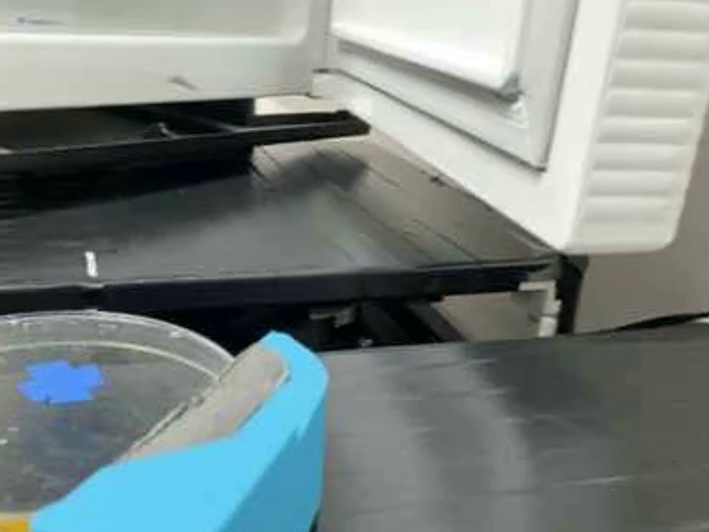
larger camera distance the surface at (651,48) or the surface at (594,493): the surface at (651,48)
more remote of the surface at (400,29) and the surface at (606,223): the surface at (400,29)
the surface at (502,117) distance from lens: 27.8 centimetres
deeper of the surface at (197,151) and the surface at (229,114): the surface at (229,114)
